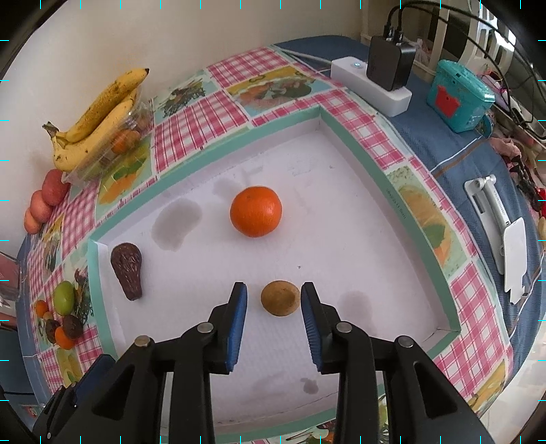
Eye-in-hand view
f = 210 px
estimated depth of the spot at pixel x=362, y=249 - 15 cm.
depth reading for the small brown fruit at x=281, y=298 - 13 cm.
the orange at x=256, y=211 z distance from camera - 14 cm.
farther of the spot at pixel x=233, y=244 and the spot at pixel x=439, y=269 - The spot at pixel x=233, y=244.
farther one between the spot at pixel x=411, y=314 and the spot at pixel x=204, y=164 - The spot at pixel x=204, y=164.
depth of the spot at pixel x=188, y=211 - 19 cm.
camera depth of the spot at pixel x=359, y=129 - 19 cm.
